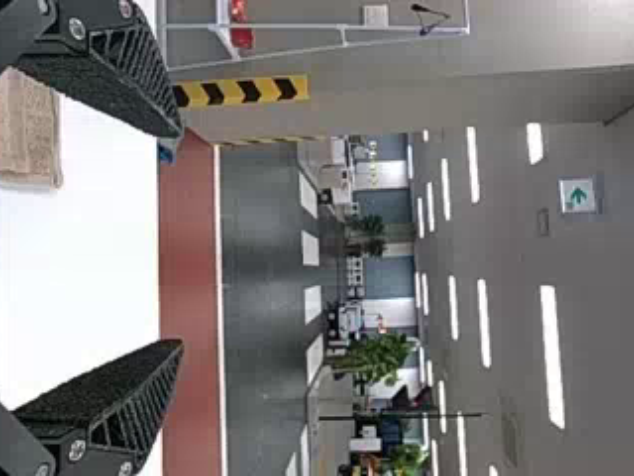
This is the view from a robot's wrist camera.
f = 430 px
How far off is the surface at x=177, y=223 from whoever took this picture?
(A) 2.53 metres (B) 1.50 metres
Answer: A
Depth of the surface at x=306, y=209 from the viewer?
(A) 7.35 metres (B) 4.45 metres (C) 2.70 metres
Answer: A
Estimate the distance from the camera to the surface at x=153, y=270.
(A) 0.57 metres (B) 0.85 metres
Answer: A
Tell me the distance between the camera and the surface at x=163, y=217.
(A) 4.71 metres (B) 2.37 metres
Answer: B
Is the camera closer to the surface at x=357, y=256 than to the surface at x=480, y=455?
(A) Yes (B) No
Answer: B
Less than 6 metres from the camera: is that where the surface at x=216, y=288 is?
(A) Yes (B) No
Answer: A
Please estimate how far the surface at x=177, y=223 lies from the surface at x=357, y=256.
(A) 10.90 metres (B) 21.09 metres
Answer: A
